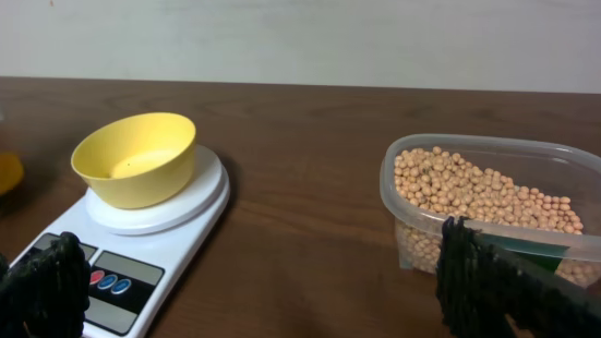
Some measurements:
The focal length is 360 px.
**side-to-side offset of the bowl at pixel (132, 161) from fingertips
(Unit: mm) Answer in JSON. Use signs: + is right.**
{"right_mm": -132}

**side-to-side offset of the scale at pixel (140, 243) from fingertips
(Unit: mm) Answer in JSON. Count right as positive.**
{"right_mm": -101}

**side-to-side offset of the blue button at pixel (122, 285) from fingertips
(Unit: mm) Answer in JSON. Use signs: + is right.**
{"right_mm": -103}

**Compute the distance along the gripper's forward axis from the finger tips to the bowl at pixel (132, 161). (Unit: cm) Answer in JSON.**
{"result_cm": 26.2}

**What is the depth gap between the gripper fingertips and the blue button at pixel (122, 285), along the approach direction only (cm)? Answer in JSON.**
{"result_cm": 13.0}

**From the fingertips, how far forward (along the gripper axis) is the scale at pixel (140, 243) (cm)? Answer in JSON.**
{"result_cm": 17.0}

